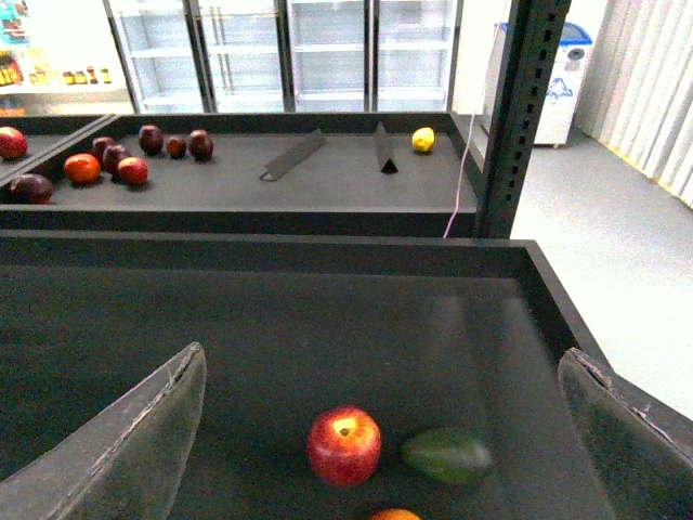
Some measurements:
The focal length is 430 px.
Say whether the surface at (x=44, y=398) sits closer to the lens than the apple at (x=343, y=444) does. Format: JSON
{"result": false}

How far away does the surface at (x=151, y=379) sit from the point where this was shot? Give it in inches. Format: JSON
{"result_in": 3.3}

What is the depth value of the surface at (x=575, y=421)? Give it in inches. Format: JSON
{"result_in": 3.8}

Along the viewing direction, how far away is the surface at (x=210, y=145)? Give it in inches. Format: JSON
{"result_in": 51.1}

